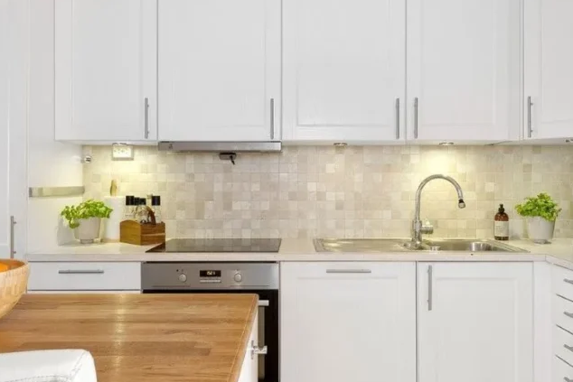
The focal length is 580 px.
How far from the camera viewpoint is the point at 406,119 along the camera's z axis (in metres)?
2.86

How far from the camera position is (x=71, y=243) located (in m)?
3.06

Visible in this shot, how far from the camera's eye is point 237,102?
287 centimetres

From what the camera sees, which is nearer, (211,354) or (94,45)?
(211,354)

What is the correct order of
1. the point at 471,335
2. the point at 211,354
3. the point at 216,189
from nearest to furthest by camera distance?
the point at 211,354, the point at 471,335, the point at 216,189

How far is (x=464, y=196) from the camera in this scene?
3.20 metres

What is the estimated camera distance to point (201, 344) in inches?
45.3

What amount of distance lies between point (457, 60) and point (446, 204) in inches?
32.0

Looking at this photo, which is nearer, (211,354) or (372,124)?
(211,354)

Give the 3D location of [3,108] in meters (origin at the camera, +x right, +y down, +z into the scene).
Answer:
(-1.28, -0.37, 2.62)

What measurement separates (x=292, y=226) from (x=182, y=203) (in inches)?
24.9

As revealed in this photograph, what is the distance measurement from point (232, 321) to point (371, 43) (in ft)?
6.23

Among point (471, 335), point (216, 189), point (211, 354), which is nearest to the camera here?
point (211, 354)

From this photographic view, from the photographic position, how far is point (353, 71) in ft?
9.36

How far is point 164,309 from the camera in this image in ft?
4.82

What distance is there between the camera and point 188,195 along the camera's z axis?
325 cm

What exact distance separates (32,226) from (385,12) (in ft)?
6.47

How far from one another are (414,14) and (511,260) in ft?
4.17

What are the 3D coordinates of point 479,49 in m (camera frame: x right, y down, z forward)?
(0.95, -0.70, 2.83)

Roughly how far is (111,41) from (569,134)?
222cm

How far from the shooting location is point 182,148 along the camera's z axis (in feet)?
9.57

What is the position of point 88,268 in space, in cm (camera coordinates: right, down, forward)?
(-91, 36, 267)

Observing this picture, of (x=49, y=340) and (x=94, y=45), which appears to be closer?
(x=49, y=340)
